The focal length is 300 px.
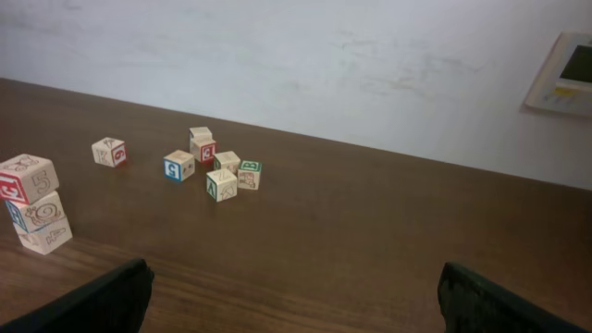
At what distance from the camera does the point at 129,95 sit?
650mm

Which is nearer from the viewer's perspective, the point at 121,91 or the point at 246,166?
the point at 246,166

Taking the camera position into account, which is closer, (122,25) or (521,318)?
(521,318)

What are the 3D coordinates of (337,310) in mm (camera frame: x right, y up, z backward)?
(41, -136, -281)

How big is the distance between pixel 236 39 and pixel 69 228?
0.42 m

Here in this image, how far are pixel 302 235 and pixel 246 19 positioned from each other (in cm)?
40.5

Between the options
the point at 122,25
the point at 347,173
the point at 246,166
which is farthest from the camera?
the point at 122,25

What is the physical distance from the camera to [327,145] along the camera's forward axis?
0.61 metres

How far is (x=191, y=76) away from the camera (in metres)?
0.61

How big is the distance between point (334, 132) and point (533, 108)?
1.203ft

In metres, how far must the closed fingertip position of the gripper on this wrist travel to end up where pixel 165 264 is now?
0.25

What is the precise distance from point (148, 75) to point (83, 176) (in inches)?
11.79

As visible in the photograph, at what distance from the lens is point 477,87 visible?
1.780 feet

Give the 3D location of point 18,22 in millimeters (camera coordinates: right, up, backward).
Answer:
(-563, 292, -610)

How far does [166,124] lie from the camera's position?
58.4cm

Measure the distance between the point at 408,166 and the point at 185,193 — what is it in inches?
16.13

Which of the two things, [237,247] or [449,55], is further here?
[449,55]

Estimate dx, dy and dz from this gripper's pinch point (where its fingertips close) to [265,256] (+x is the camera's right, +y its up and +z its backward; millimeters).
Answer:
(-30, -64, -231)

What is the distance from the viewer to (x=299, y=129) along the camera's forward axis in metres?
0.63

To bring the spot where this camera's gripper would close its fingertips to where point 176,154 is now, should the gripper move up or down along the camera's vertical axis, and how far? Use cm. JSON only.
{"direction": "up", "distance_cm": 5.0}

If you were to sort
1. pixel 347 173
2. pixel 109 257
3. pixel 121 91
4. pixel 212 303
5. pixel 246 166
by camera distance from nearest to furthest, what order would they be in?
pixel 212 303, pixel 109 257, pixel 246 166, pixel 347 173, pixel 121 91

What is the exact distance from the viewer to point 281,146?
22.51 inches

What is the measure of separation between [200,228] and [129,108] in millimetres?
411

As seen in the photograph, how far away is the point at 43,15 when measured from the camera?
1.948 feet

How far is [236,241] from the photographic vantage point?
33.9 cm

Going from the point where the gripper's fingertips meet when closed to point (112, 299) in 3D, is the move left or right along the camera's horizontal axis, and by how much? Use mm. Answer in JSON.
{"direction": "left", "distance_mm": 46}

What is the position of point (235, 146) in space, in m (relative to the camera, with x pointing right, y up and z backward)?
(-0.105, 0.034, -0.544)
